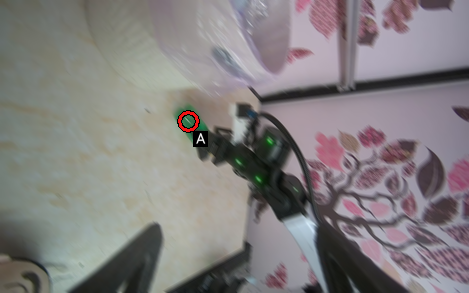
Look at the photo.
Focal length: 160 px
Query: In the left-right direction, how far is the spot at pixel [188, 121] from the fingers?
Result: left by 4.9 inches
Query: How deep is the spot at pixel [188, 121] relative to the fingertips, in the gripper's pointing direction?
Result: approximately 13.9 inches
